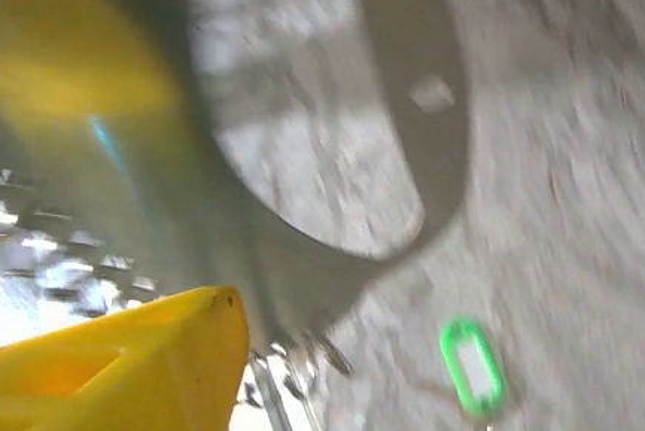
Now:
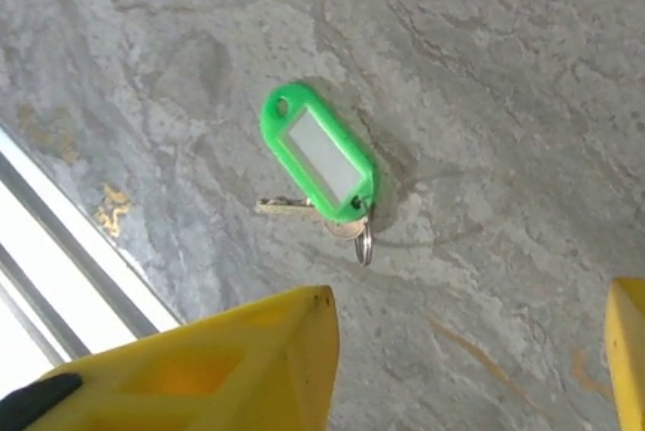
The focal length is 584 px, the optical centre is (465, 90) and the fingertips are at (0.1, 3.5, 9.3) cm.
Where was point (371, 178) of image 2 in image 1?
[499, 390]
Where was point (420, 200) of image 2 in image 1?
[523, 417]
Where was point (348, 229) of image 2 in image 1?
[472, 419]
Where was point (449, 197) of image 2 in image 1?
[541, 420]
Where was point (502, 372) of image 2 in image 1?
out of view
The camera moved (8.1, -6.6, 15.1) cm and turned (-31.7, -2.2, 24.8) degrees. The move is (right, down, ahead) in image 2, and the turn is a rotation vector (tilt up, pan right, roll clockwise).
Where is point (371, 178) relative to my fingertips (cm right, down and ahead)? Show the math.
In image 1: (499, 390)
Lens distortion: small
Corrected for the turn = (499, 390) rotated by (31.7, 2.2, -24.8) degrees = (562, 12)
Shift in x = 562 − 371 = 191 px
Pixels from centre = 562 − 465 = 97 px
Depth = (focal length × move right − pixels from centre × move ahead) ÷ shift = (584 × 8.1 − 97 × 15.1) ÷ 191 = (4730.4 − 1464.7) ÷ 191 = 3265.7 ÷ 191 = 17.1 cm
Right of the camera = (x − centre x) × depth ÷ focal length = (371 − 465) × 17.1 ÷ 584 = -2.8 cm
Down from the camera = (y − centre y) × depth ÷ focal length = (178 − 90) × 17.1 ÷ 584 = 2.6 cm
From the fingertips = (right, down, depth) − fingertips = (-2.8, 2.6, 17.1) − (0.1, 3.5, 9.3) = (-2.9, -0.9, 7.8) cm
Between the fingers? no
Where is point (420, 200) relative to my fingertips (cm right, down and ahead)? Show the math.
In image 1: (523, 417)
Lens distortion: small
Corrected for the turn = (523, 417) rotated by (31.7, 2.2, -24.8) degrees = (590, 23)
Shift in y = 23 − 200 = -177 px
Pixels from centre = 23 − 90 = -67 px
Depth = (focal length × move down − pixels from centre × move ahead) ÷ shift = (584 × (-6.6) − (-67) × 15.1) ÷ (-177) = (-3854.4 − (-1011.7)) ÷ (-177) = -2842.7 ÷ (-177) = 16.1 cm
Right of the camera = (x − centre x) × depth ÷ focal length = (420 − 465) × 16.1 ÷ 584 = -1.2 cm
Down from the camera = (y − centre y) × depth ÷ focal length = (200 − 90) × 16.1 ÷ 584 = 3.0 cm
From the fingertips = (right, down, depth) − fingertips = (-1.2, 3.0, 16.1) − (0.1, 3.5, 9.3) = (-1.3, -0.5, 6.8) cm
Between the fingers? no
